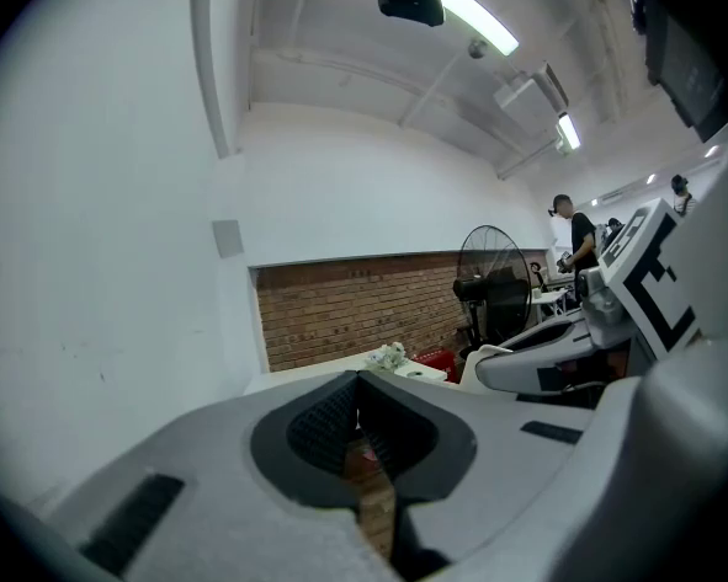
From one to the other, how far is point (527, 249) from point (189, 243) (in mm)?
4357

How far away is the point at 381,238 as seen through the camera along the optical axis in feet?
4.76

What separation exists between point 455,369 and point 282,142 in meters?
2.43

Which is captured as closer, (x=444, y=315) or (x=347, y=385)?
(x=347, y=385)

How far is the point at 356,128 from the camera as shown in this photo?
1.54m

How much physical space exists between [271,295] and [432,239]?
1.49 metres

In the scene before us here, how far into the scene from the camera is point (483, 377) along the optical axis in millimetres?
136

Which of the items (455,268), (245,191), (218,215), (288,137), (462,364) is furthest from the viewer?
(455,268)

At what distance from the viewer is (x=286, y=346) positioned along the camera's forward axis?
1.21 metres

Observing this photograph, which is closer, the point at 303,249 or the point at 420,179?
the point at 303,249

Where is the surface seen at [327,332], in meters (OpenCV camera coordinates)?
(-0.269, 0.309, 1.334)

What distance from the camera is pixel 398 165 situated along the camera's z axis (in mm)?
1666

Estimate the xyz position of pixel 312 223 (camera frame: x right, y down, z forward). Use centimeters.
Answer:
(-36.3, -47.8, 123.1)

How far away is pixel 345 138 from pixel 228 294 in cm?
170.1

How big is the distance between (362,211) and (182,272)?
1.26 m

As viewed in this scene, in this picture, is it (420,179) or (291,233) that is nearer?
(291,233)

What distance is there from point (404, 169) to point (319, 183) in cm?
97.5

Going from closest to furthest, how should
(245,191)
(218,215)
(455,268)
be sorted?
(218,215) → (245,191) → (455,268)

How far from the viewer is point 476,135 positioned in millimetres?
2128

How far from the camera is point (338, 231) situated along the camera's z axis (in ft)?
4.28

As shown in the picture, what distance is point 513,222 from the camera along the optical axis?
8.675 feet

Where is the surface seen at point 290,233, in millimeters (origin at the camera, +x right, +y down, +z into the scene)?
(-496, -388, 1160)

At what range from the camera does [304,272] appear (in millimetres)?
1328
